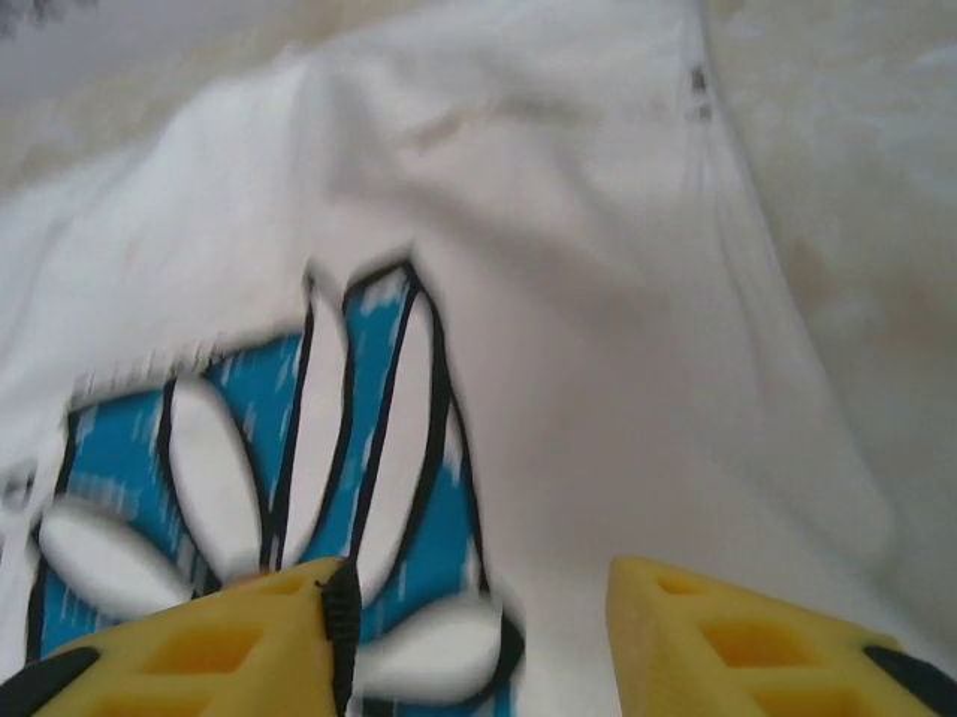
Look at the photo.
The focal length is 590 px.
(1) Tell me how the hand must move, in its own frame, to be at the white cloth at (524, 157).
Solution: Right: 1.7 cm; up: 4.7 cm; forward: 16.4 cm
